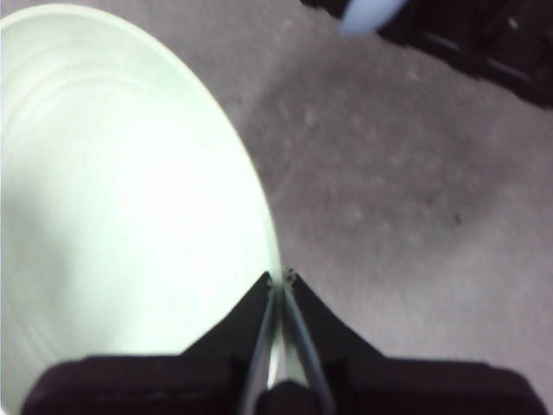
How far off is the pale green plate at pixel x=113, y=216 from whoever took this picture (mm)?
193 mm
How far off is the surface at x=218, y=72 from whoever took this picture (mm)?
374 mm
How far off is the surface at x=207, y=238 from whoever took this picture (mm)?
173 mm
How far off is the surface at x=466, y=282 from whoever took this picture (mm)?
303 mm
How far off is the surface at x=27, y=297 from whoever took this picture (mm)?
207 mm
